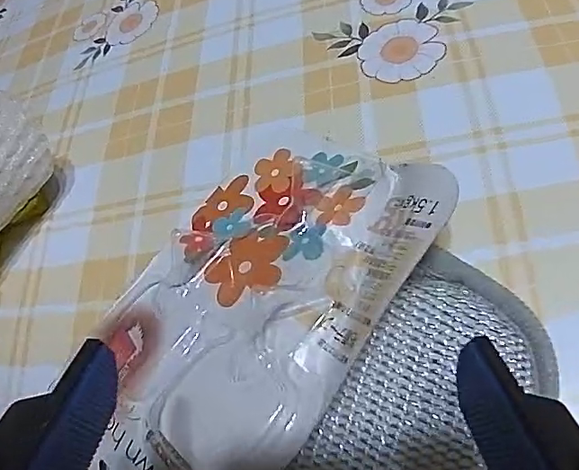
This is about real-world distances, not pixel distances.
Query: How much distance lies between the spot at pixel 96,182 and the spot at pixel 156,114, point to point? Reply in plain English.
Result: 4.6 centimetres or so.
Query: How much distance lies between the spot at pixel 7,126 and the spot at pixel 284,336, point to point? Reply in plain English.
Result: 15.3 centimetres or so.
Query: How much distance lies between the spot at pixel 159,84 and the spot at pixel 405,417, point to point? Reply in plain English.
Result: 20.9 centimetres or so.
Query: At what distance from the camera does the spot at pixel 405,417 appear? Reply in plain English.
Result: The spot at pixel 405,417 sits about 14.7 centimetres away.
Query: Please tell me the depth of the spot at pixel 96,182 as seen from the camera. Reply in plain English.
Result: 26.0 centimetres from the camera.
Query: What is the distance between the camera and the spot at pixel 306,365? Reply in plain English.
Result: The depth is 15.7 centimetres.
